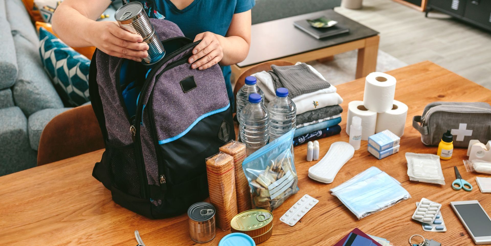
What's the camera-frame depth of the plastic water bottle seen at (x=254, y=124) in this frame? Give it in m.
About 1.48 m

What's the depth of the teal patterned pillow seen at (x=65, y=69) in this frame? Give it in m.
About 2.25 m

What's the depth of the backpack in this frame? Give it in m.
About 1.32 m

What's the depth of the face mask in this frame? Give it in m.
About 1.45 m

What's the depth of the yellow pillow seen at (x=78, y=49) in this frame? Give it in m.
About 2.52 m

